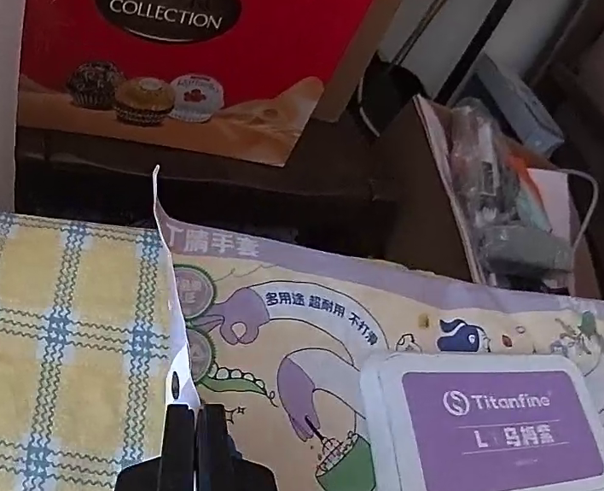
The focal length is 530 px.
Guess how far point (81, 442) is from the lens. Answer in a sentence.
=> Its depth is about 0.14 meters.
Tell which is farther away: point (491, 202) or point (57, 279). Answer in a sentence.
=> Point (491, 202) is more distant.
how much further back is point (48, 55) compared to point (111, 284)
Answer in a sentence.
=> That's about 0.20 meters.
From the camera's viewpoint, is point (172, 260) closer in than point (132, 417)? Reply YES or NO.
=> NO
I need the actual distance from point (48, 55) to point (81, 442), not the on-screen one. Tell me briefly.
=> Just about 0.35 meters.
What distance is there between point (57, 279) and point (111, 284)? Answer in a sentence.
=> I'd say 0.02 meters.
